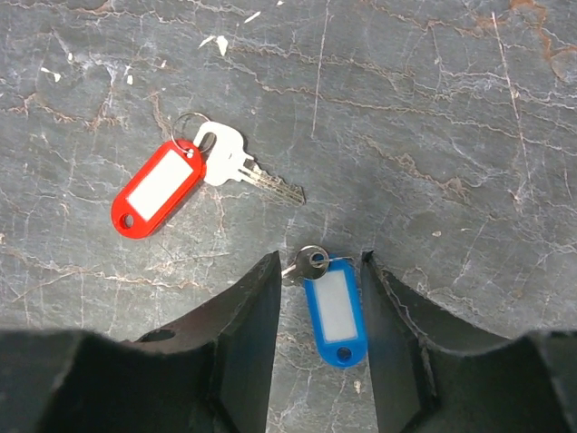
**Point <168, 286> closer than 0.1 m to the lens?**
No.

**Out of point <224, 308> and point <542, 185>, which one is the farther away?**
point <542, 185>

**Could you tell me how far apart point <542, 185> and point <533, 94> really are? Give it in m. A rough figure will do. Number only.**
0.04

